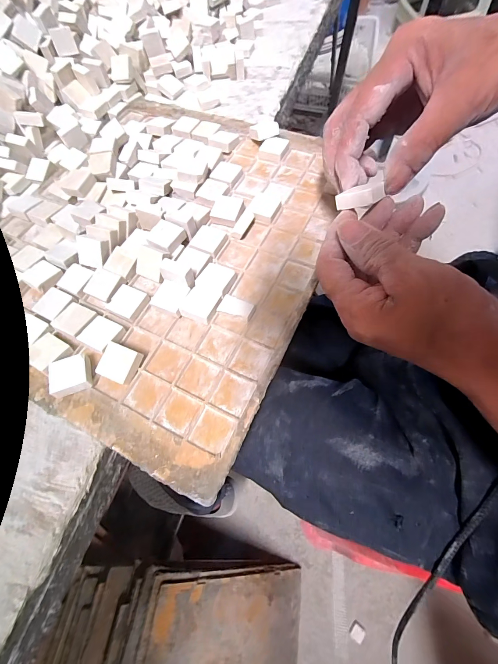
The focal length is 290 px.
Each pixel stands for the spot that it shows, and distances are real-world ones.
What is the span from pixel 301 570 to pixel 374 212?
2.541 feet

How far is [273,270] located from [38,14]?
434 mm

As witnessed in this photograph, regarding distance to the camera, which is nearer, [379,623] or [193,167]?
[193,167]

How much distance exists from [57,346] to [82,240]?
0.097m

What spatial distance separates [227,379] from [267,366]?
3.1 cm

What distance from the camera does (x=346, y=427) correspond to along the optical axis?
22.9cm

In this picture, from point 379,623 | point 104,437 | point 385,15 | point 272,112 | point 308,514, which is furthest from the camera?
point 385,15

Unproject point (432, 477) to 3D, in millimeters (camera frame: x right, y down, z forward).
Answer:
(128, 102, 207)

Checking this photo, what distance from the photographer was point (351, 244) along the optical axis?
186 millimetres

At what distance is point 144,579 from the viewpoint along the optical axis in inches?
19.75

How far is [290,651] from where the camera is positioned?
1.974 feet

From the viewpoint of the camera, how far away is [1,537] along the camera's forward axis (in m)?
0.186

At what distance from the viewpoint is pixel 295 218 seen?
27.8 cm

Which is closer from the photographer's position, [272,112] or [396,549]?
[396,549]

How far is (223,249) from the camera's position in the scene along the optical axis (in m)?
0.267

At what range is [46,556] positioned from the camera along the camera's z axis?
18.2 cm

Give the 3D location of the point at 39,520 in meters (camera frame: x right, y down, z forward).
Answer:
(-0.134, 0.121, 0.189)

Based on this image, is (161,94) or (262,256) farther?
(161,94)

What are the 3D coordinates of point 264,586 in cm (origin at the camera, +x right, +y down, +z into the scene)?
(3.2, 52.3, 60.6)

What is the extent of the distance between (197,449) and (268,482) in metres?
0.093

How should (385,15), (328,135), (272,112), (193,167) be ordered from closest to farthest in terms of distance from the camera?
(328,135)
(193,167)
(272,112)
(385,15)

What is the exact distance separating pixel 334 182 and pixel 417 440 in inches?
7.99

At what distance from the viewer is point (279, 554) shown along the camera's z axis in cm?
69.2
